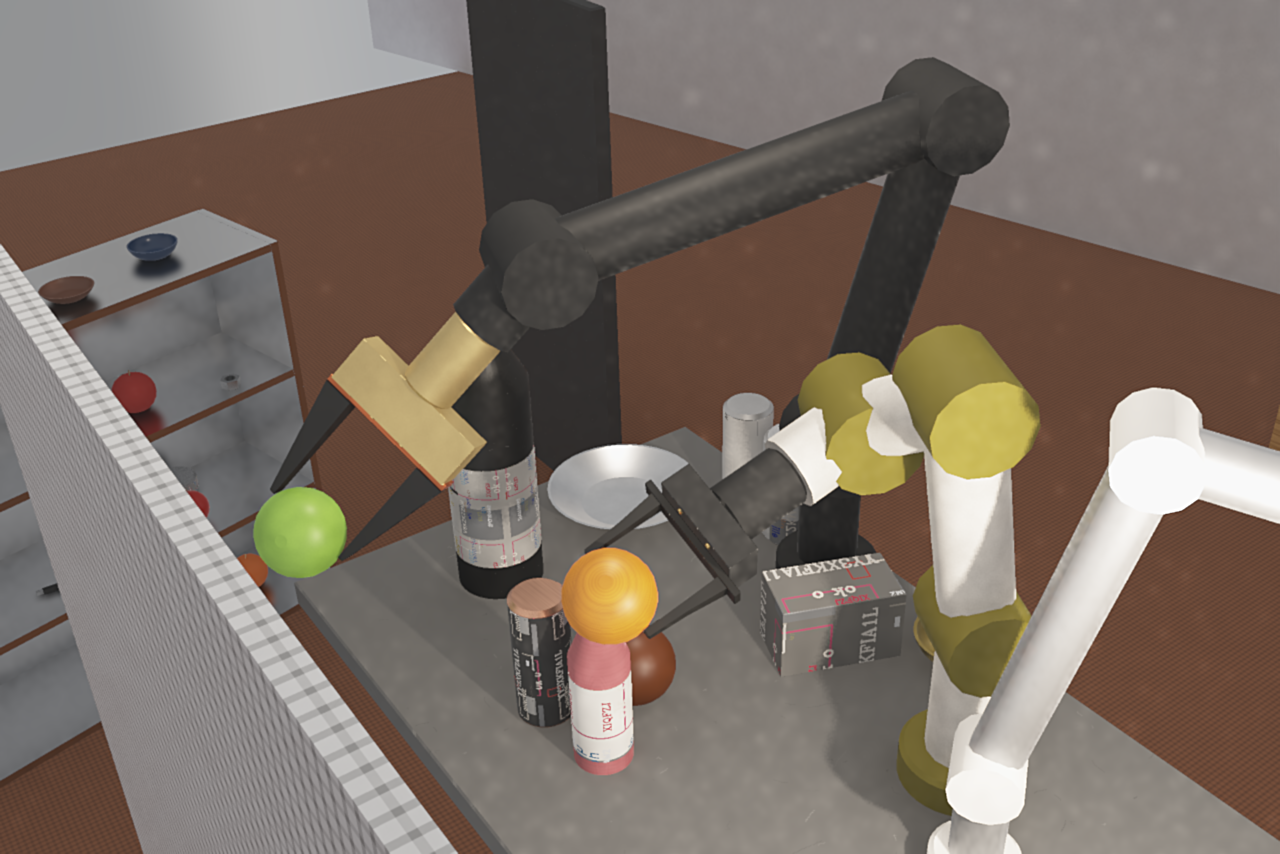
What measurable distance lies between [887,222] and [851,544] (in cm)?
33.3

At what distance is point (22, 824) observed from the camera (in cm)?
233.2

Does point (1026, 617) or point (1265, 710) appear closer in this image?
point (1026, 617)

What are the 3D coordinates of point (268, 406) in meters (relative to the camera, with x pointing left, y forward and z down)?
(0.749, 2.720, -0.041)

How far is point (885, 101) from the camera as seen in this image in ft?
3.70

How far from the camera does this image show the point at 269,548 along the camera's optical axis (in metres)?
1.13

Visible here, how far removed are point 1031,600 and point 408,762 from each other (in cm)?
129.4

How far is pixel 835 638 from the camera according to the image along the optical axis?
124.8 cm

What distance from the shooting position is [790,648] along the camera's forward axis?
4.074ft

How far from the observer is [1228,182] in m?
3.90

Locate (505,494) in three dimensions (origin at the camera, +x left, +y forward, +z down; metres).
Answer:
(0.130, 1.303, 0.065)

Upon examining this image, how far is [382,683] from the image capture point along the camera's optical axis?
4.149 feet

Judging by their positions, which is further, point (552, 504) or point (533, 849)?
point (552, 504)

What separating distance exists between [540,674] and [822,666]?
27.3 cm

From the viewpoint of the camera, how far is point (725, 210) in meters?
1.09

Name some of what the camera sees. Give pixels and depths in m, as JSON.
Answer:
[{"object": "box", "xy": [832, 614], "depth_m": 1.232}]

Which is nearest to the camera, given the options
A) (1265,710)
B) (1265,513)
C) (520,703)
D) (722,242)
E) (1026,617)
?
(1265,513)

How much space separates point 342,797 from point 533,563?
83.9cm
